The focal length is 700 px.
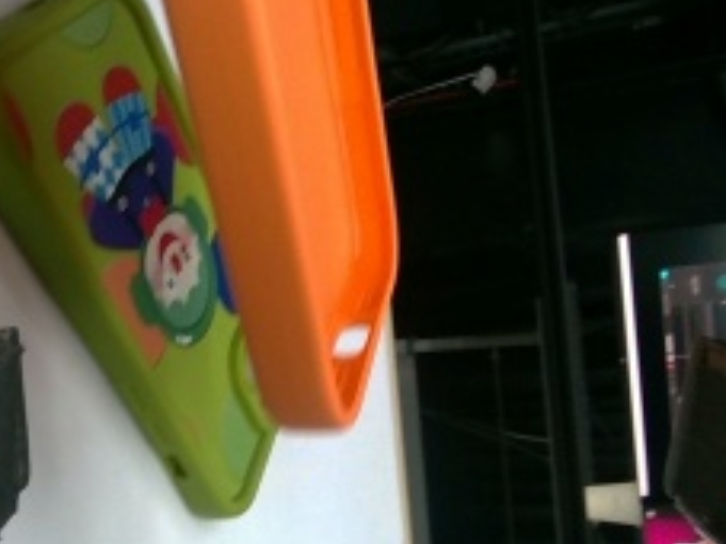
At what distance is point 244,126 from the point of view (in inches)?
3.30

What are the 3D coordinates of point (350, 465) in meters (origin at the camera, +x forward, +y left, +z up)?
(0.342, 0.007, -0.096)

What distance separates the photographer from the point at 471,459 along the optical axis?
69.45 inches

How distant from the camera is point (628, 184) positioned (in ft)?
4.430

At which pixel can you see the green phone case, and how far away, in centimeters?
(129, 257), 17.0 centimeters

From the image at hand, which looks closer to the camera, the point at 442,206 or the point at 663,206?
the point at 663,206

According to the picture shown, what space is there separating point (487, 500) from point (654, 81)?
103.8cm

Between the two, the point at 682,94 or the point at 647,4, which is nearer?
the point at 682,94

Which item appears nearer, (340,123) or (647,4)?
(340,123)

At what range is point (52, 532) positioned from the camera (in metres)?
0.148

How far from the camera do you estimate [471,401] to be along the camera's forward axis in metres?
1.662

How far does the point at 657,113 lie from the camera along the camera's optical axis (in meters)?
1.376

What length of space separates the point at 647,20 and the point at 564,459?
3.344 ft

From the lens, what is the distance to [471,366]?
164.4 cm

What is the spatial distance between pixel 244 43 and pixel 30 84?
86 mm

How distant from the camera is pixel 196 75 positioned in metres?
0.081

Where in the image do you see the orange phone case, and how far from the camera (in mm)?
(279, 161), 86 mm

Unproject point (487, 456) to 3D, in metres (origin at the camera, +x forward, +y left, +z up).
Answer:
(1.751, -0.303, -0.457)

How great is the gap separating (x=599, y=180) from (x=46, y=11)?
131.5cm
